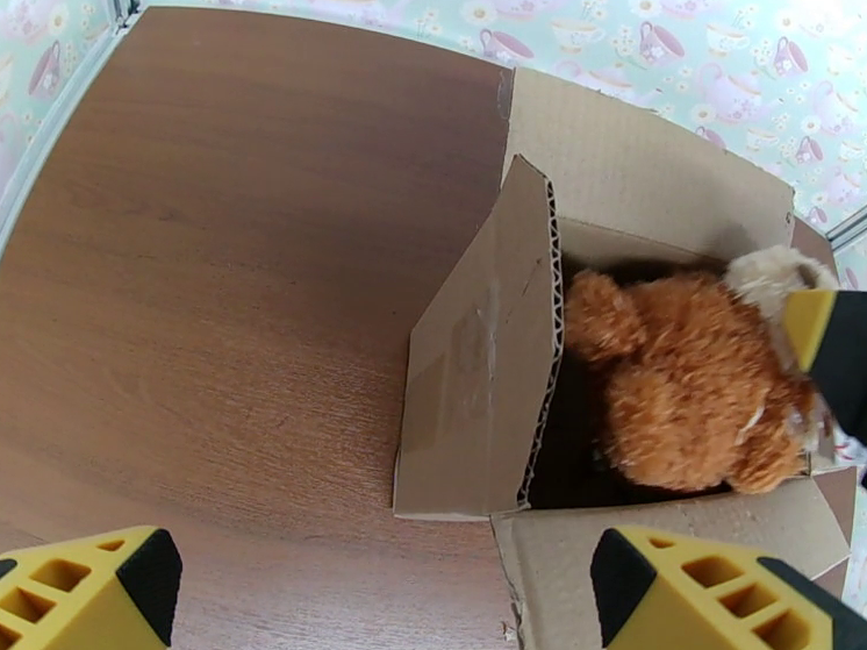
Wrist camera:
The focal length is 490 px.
the box at pixel (607, 181) separation from fingertips: 0.191 meters
the plush toy offset from fingertips along pointing direction: 0.071 meters
TCP lateral offset to the plush toy: right by 0.128 meters
